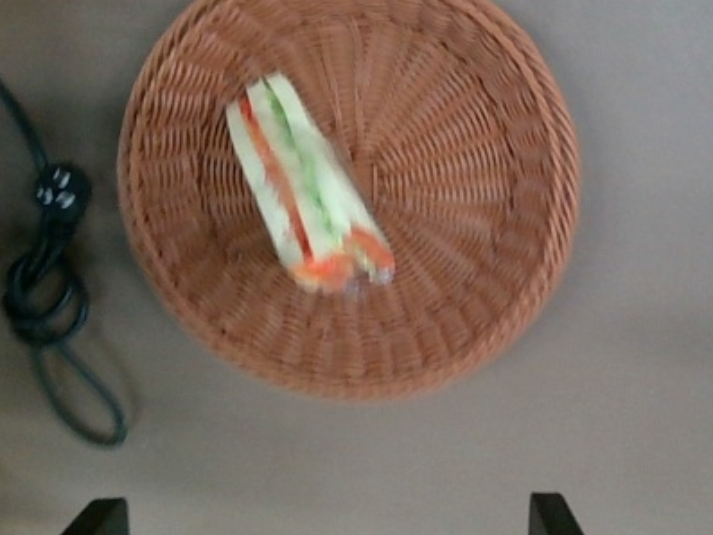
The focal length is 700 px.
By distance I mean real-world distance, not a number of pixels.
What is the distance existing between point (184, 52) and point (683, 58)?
33.0cm

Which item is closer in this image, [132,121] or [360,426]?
[132,121]

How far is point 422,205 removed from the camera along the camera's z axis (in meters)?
0.49

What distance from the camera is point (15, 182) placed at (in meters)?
0.53

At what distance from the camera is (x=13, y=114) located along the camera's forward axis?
0.51 m

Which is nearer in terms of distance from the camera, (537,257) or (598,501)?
(537,257)

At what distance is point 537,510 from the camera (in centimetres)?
13.9

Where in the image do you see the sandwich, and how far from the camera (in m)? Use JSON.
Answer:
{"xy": [309, 201], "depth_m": 0.395}

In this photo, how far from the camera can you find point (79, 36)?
48.8cm

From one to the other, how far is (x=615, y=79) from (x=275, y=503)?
424mm

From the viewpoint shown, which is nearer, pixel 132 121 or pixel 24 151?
pixel 132 121

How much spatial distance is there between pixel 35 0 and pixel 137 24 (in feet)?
0.23

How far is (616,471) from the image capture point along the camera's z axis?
0.55 metres

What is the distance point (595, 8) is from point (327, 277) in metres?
0.26

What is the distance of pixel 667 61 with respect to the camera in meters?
0.45

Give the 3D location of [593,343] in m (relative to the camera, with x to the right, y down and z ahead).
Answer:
(0.181, 0.058, 0.519)

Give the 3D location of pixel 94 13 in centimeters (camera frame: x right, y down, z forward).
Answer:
(-17.6, -17.2, 48.3)

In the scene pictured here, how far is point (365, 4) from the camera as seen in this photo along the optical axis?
1.433ft

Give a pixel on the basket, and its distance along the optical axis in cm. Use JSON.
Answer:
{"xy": [460, 121], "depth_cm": 46.6}
